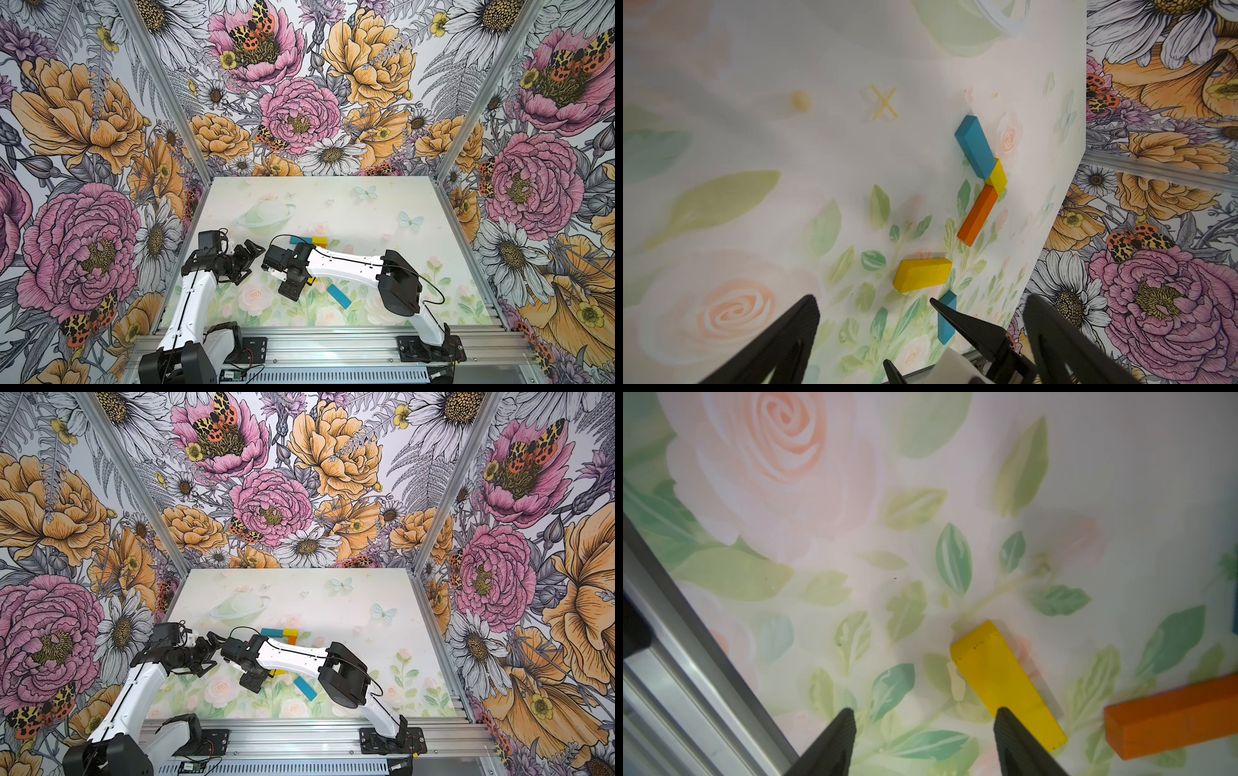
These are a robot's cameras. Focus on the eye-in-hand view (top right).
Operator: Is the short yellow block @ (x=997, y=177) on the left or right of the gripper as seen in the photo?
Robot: right
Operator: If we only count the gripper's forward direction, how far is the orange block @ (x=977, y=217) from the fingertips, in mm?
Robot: 198 mm
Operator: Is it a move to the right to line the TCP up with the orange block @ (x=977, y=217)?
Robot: yes
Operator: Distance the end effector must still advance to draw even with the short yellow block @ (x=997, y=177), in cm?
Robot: 23.0 cm
